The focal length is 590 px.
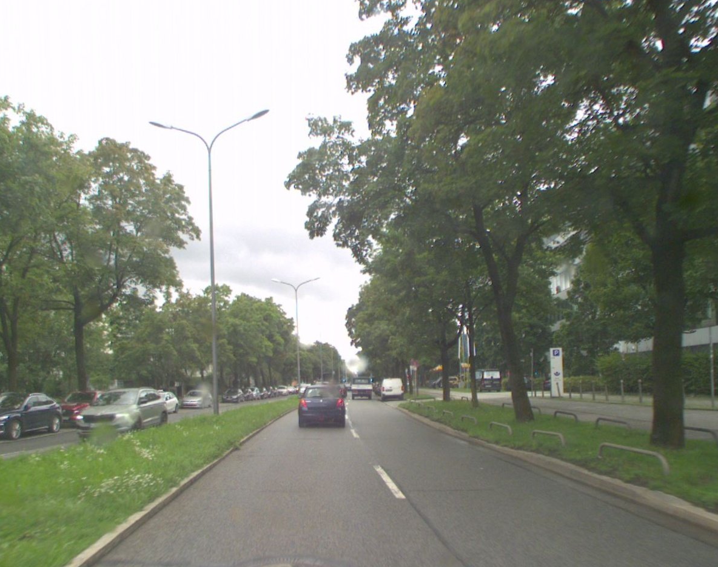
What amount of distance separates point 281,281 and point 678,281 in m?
42.1

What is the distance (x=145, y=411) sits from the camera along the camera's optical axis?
18010 mm

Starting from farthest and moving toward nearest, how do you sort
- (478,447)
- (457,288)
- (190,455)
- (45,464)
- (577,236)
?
(457,288) > (478,447) > (577,236) > (190,455) > (45,464)

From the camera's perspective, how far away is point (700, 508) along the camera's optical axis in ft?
21.5

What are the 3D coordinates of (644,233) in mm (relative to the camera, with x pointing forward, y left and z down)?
(10645, -4696, -745)

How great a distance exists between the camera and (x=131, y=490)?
21.0ft

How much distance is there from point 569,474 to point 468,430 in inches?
277

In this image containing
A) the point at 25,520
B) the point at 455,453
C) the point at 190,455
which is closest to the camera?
the point at 25,520

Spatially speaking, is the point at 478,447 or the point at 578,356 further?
the point at 578,356

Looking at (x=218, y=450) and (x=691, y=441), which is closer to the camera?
(x=691, y=441)

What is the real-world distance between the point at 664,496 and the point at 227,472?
20.7 feet

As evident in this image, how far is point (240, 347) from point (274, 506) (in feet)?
186

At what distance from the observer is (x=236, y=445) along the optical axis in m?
13.2

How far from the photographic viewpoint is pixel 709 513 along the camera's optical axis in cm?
637

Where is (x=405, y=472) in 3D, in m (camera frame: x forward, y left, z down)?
(9.51, -0.74, 3.10)

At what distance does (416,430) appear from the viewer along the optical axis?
59.7 feet

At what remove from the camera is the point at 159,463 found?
8.26 meters

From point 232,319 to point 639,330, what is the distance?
3922 cm

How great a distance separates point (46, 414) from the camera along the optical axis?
21.6 metres

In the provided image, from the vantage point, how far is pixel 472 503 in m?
7.00

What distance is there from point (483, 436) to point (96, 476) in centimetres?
1063

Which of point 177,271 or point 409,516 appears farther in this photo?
point 177,271

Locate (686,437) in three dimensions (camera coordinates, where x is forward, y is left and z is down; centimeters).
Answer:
(1087, -579, 277)
